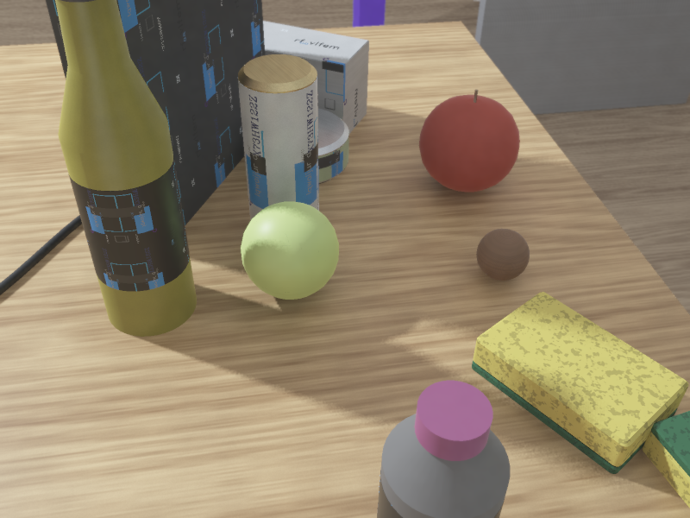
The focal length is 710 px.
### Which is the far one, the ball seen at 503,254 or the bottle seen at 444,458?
The ball.

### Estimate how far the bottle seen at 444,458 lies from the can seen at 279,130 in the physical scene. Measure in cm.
About 26.7 cm.

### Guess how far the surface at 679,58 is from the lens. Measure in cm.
230.6 cm.

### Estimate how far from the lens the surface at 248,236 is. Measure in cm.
That's 46.6 cm.

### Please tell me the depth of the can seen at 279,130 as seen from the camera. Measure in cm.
47.3 cm, roughly.

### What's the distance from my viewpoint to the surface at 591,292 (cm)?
I'd say 50.6 cm.

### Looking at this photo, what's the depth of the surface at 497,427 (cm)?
41.4 cm, roughly.

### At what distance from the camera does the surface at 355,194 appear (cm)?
The depth is 59.6 cm.

